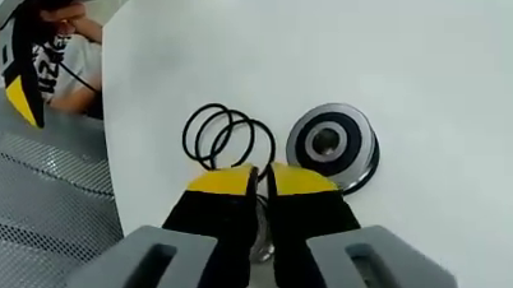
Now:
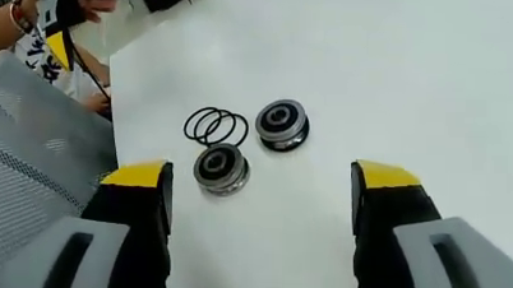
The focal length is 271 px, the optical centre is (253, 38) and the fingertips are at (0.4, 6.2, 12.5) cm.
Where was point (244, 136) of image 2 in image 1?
[269, 163]
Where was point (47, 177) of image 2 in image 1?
[40, 236]
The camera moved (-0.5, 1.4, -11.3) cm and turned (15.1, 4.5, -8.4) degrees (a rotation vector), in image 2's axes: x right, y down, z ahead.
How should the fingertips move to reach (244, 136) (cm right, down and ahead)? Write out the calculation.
In image 1: (269, 163)
Lens distortion: small
Corrected for the turn = (269, 163) rotated by (-15.1, -4.5, 8.4) degrees = (221, 264)
Shift in y = 264 - 136 = 128 px
Pixels from centre = 264 - 38 = 226 px
Depth = (focal length * move down - pixels from centre * move ahead) / shift = (271 * 1.4 - 226 * (-11.3)) / 128 = (379.4 - (-2553.8)) / 128 = 2933.2 / 128 = 22.9 cm
Right of the camera ~ -0.8 cm
Down from the camera ~ 8.8 cm
Offset = (right, down, depth) - fingertips = (-0.8, 8.8, 22.9) - (0.4, 6.2, 12.5) = (-1.2, 2.6, 10.4) cm
Between the fingers? no
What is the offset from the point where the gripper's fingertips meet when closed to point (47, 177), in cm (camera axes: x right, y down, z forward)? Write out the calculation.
In image 1: (40, 236)
Lens distortion: too large to triangulate
Depth by eye ~ 17.3 cm
Right of the camera ~ -19.4 cm
Down from the camera ~ 13.2 cm
Offset = (right, down, depth) - fingertips = (-19.4, 13.2, 17.3) - (0.4, 6.2, 12.5) = (-19.8, 7.0, 4.8) cm
Between the fingers? no
